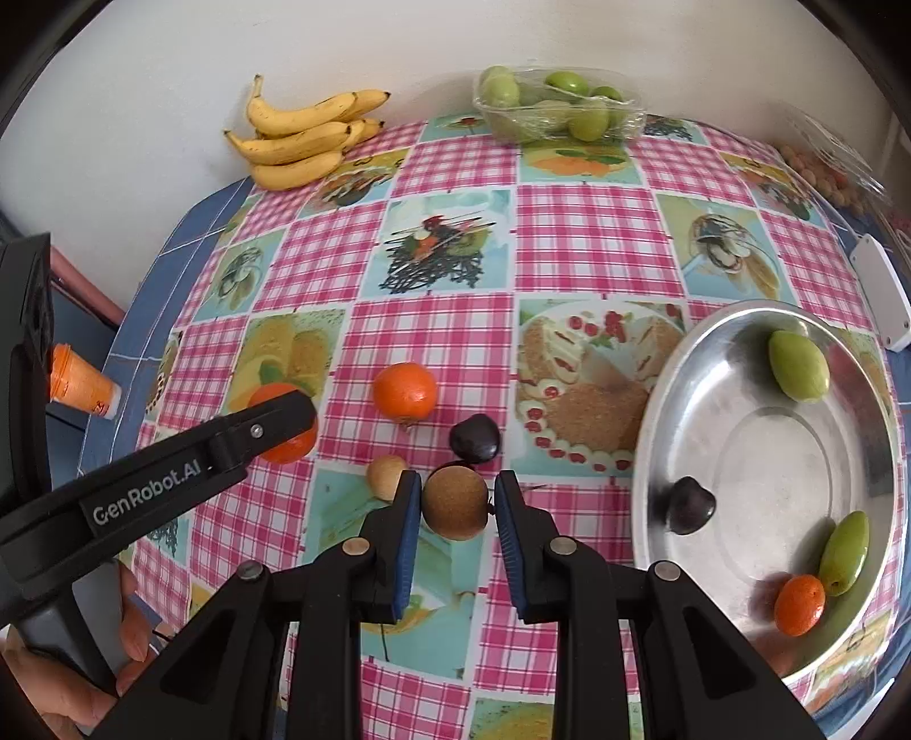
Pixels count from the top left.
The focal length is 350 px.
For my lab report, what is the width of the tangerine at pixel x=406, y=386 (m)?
0.036 meters

